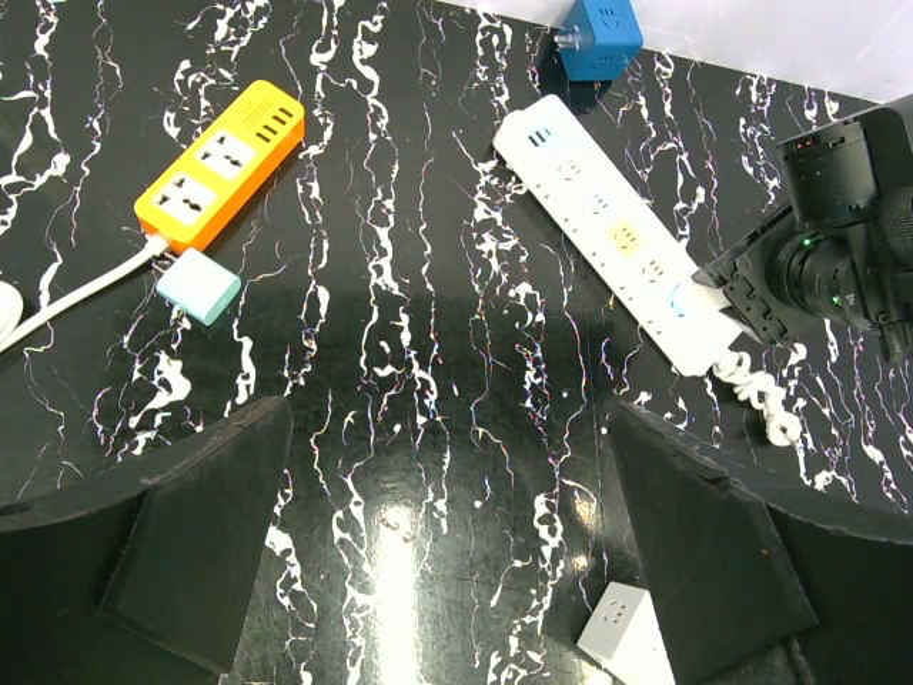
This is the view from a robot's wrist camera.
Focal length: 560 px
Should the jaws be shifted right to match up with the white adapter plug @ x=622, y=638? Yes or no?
Yes
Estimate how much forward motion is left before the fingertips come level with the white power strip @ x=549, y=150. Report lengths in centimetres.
40.3 centimeters
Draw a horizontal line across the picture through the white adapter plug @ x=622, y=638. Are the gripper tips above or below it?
Above
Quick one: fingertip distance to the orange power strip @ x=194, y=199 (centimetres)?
36.0 centimeters
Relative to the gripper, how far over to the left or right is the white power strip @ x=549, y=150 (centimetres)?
8.6 centimeters to the right
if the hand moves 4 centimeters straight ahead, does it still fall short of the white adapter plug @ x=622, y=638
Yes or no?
No
